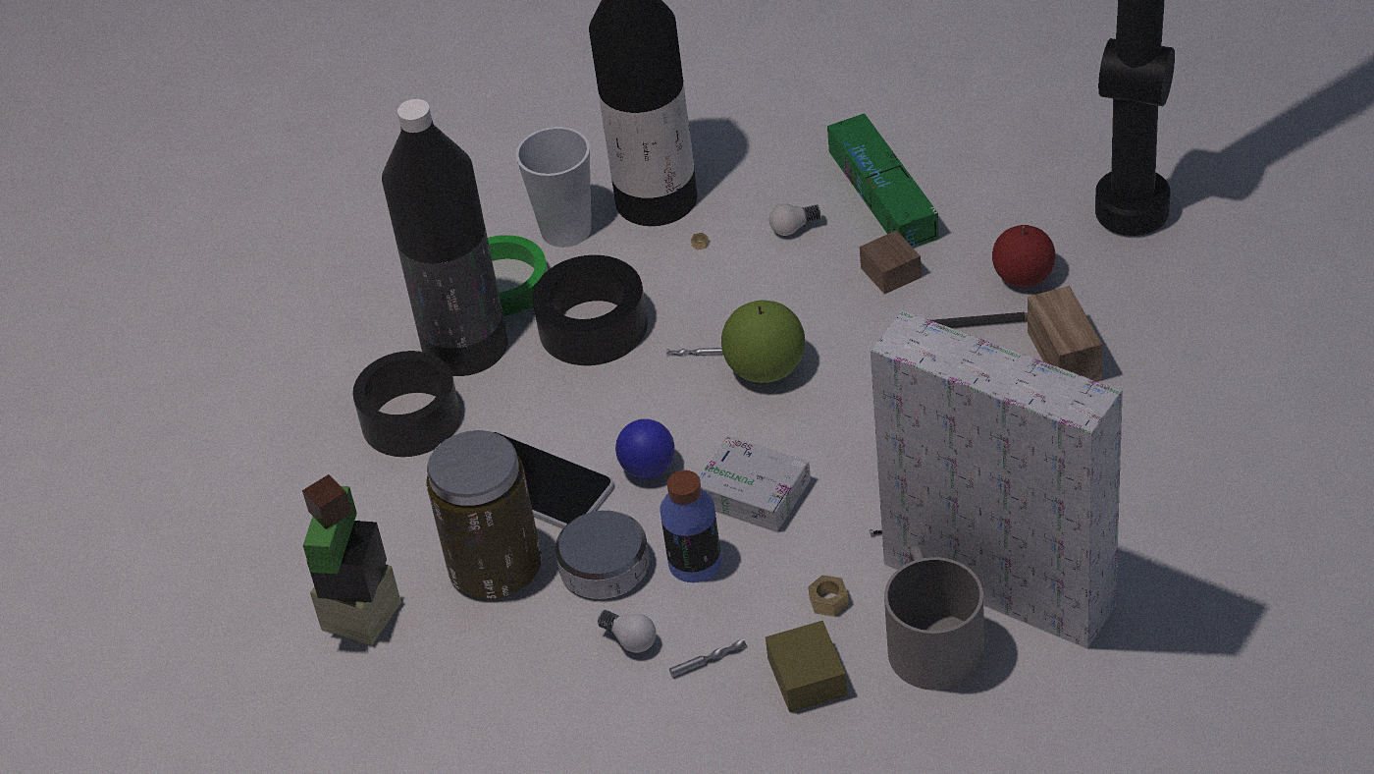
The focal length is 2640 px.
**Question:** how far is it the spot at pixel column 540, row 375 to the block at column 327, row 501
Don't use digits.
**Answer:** Thirty-nine centimetres.

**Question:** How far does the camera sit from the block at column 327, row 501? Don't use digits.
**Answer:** Two hundred thirty-two centimetres.

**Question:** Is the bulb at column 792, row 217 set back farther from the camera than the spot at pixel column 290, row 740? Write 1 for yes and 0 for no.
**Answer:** 1

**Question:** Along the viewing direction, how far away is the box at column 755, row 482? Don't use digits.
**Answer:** Two hundred forty-eight centimetres.

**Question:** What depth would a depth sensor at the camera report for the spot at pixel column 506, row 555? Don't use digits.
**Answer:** Two hundred forty-one centimetres.

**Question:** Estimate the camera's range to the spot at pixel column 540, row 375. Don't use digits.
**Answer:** Two hundred sixty-five centimetres.

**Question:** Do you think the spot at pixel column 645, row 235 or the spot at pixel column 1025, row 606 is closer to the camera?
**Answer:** The spot at pixel column 1025, row 606.

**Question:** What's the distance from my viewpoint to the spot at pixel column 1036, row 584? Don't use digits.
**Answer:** Two hundred thirty-two centimetres.

